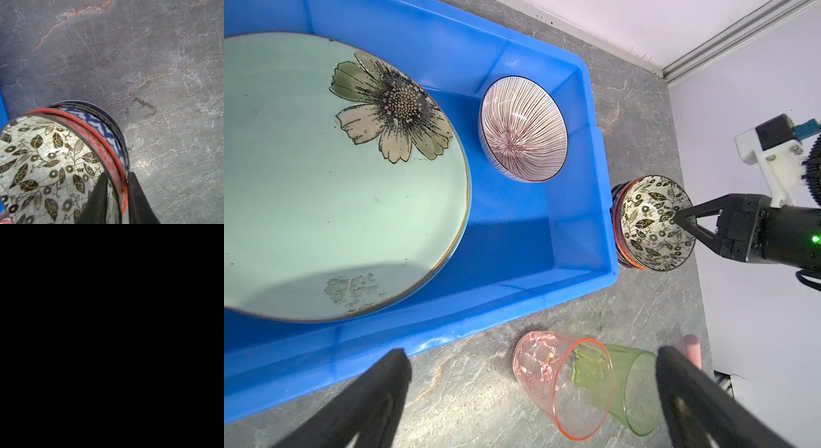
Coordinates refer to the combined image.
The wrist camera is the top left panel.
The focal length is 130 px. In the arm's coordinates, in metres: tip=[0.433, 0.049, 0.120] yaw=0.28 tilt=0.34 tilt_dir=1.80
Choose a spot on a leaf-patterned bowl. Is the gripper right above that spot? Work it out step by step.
Leaf-patterned bowl: at (44, 164)
Where the gripper would land: (115, 179)
Error right in the image ≈ -0.075 m
Error up in the image ≈ -0.012 m (measured in the arm's xy plane; from this camera angle, the point appears above the landing spot)
Image right, in the arm's axes = (cos(yaw), sin(yaw)) = (cos(0.28), sin(0.28)) = (0.961, 0.276)
Image up, in the arm's axes = (-sin(yaw), cos(yaw)) = (-0.276, 0.961)
Move = error right · image right + error up · image up = -0.075 · (0.961, 0.276) + (-0.012) · (-0.276, 0.961) = (-0.069, -0.032) m
Goal = tip + move = (0.433, 0.049) + (-0.069, -0.032) = (0.364, 0.017) m
Length of the move = √((-0.069)² + (-0.032)²) = 0.076 m
Lined up (within 0.02 m)? 0.076 ≥ 0.02, so no
